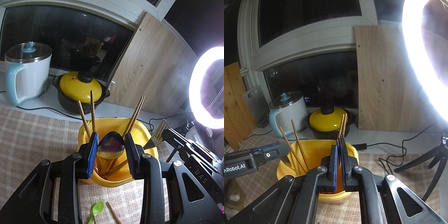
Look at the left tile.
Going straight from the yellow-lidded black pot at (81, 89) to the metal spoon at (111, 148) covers 8.8in.
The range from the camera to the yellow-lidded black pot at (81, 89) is 11.4in.
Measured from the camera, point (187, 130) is 11.4in away.
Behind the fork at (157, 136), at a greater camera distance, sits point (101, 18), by 5.0in.
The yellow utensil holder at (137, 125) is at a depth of 9.0in.
